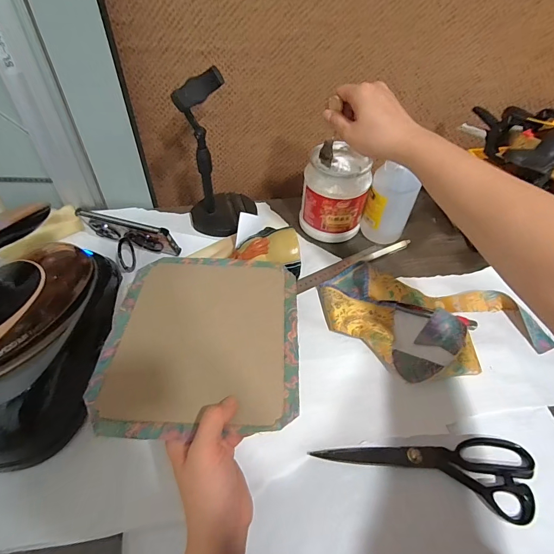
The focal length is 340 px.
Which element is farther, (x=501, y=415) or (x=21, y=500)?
(x=501, y=415)

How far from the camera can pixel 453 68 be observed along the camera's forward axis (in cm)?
57.3

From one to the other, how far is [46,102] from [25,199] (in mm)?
233

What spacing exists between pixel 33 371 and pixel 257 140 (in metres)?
0.511

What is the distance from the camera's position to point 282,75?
574 millimetres

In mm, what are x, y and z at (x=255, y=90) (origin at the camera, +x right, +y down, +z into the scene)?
(-38, -321, 586)

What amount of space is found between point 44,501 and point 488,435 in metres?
0.499

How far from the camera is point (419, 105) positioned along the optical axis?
61.0cm

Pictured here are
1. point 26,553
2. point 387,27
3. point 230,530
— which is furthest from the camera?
point 387,27

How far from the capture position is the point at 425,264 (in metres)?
0.590

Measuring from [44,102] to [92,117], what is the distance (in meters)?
0.065

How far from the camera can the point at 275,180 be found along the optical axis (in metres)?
0.715

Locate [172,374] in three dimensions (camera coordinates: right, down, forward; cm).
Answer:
(-10.0, 9.4, 32.8)

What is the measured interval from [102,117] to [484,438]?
728 mm

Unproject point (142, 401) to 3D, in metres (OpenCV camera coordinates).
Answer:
(-0.122, 0.113, 0.310)

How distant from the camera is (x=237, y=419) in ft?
1.011

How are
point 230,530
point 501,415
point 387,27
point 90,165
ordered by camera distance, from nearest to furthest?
point 230,530 < point 501,415 < point 387,27 < point 90,165

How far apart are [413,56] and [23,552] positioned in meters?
0.818

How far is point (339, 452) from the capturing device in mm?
394

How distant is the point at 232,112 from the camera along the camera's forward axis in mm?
608

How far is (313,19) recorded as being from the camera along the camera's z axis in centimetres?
52.1

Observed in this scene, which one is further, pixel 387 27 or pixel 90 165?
pixel 90 165

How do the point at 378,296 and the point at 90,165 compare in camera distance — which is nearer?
the point at 378,296
